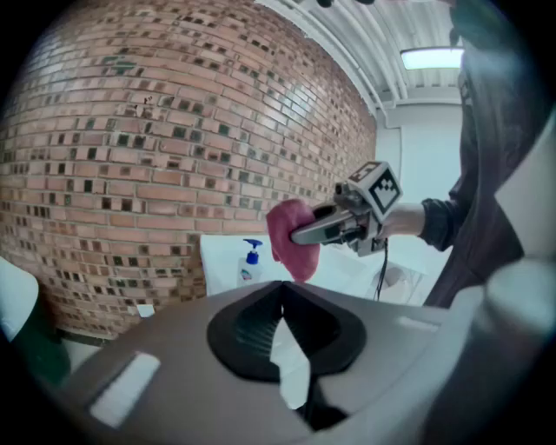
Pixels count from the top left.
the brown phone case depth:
not in frame
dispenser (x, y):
(250, 262)
